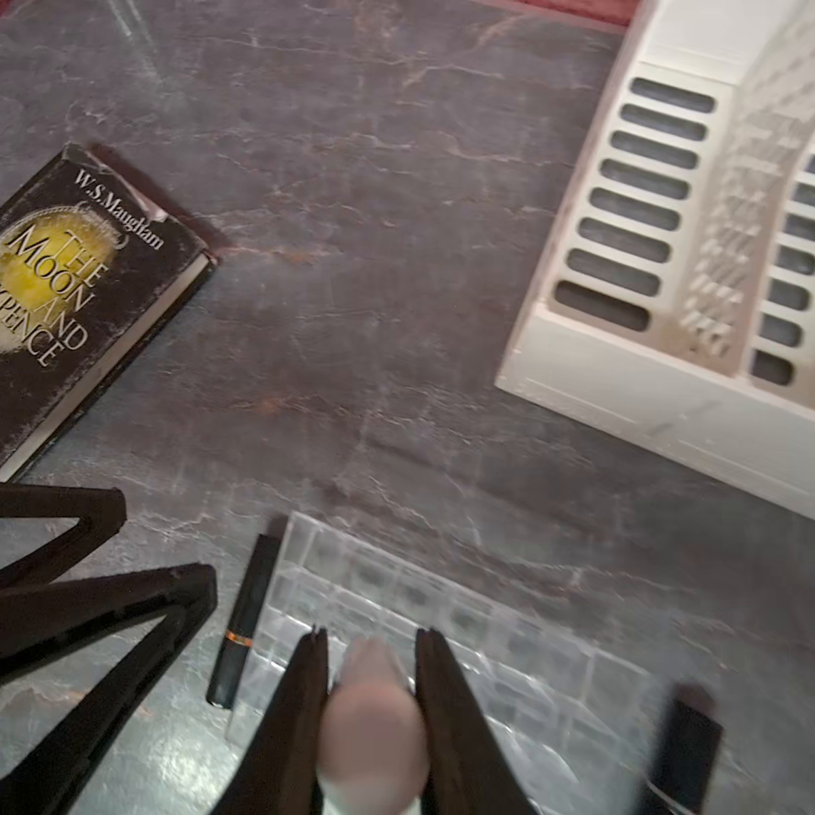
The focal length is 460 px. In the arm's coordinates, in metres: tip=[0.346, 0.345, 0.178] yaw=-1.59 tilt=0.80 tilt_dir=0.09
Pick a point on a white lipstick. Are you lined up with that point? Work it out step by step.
White lipstick: at (375, 706)
Where the gripper would land if lowered straight down: (368, 660)
Gap right in the image: about 0.003 m
Gap up in the image: about -0.002 m
Image right, in the arm's axes = (cos(yaw), sin(yaw)) = (cos(-1.59), sin(-1.59)) = (-0.019, -1.000)
Image up, in the arm's axes = (-sin(yaw), cos(yaw)) = (1.000, -0.019)
Move = gap right * image right + gap up * image up = 0.003 * (-0.019, -1.000) + (-0.002) * (1.000, -0.019) = (-0.002, -0.003) m
New position = tip + move = (0.346, 0.345) + (-0.002, -0.003) = (0.344, 0.342) m
Length of the move = sqrt((-0.002)^2 + (-0.003)^2) = 0.004 m
Lined up (within 0.02 m)? 0.004 < 0.02, so yes
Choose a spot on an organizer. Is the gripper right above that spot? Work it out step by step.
Organizer: at (533, 634)
Where the gripper would land if lowered straight down: (368, 660)
Gap right in the image: about 0.068 m
Gap up in the image: about -0.013 m, after correcting for the viewing angle (in raw pixels, the point is above the landing spot)
Image right, in the arm's axes = (cos(yaw), sin(yaw)) = (cos(-1.59), sin(-1.59)) = (-0.019, -1.000)
Image up, in the arm's axes = (-sin(yaw), cos(yaw)) = (1.000, -0.019)
Move = gap right * image right + gap up * image up = 0.068 * (-0.019, -1.000) + (-0.013) * (1.000, -0.019) = (-0.014, -0.068) m
New position = tip + move = (0.346, 0.345) + (-0.014, -0.068) = (0.332, 0.277) m
Length of the move = sqrt((-0.014)^2 + (-0.068)^2) = 0.069 m
Lined up (within 0.02 m)? 0.069 >= 0.02, so no
